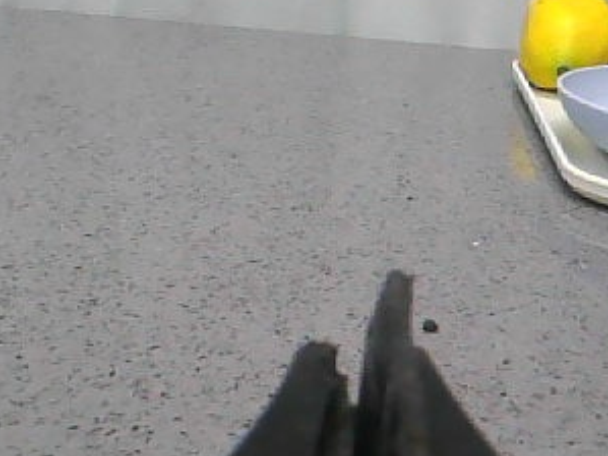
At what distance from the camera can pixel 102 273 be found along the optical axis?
37.7cm

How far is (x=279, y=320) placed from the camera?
0.35m

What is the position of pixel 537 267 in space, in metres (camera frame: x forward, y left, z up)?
(0.394, -0.094, -0.016)

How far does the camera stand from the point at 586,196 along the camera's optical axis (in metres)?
0.46

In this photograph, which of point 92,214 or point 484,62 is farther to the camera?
point 484,62

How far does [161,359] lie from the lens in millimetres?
322

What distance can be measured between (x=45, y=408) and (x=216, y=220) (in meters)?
0.15

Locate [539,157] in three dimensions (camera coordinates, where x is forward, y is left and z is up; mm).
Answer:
(527, -127, 38)

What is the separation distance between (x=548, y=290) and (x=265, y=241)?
0.12 metres

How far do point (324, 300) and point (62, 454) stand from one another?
0.12 meters

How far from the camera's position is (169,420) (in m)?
0.29

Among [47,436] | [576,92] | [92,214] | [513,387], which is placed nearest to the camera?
[47,436]

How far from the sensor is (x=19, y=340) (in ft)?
1.08

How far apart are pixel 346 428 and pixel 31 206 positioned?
1.118 feet

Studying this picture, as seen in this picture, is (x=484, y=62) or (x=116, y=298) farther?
(x=484, y=62)

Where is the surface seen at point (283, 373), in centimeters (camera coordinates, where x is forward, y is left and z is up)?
(31.5, 0.6, -4.5)

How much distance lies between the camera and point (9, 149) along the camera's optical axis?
1.631 feet

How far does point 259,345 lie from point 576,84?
11.64 inches

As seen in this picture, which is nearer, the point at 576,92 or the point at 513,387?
the point at 513,387

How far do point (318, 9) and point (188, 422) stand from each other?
21.23 inches

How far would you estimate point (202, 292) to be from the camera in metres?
0.37

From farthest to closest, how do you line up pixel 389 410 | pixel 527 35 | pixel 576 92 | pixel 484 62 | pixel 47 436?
pixel 484 62 > pixel 527 35 > pixel 576 92 > pixel 47 436 > pixel 389 410

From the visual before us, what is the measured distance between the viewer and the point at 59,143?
1.676 ft
